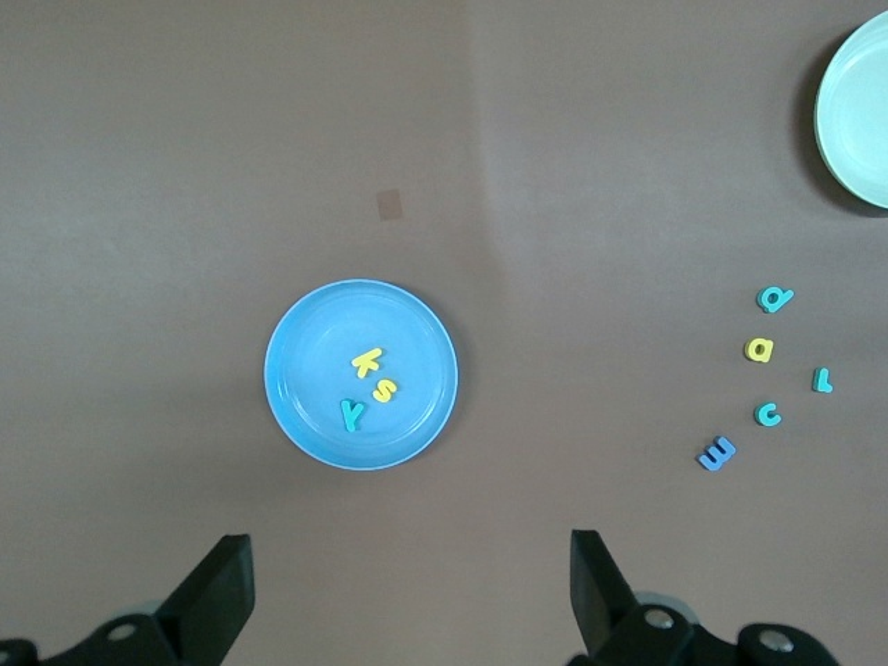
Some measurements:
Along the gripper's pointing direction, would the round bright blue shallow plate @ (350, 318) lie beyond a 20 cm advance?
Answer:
Yep
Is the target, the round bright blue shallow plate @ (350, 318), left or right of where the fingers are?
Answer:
Left
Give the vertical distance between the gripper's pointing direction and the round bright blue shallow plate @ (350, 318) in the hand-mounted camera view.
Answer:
4.9 cm up
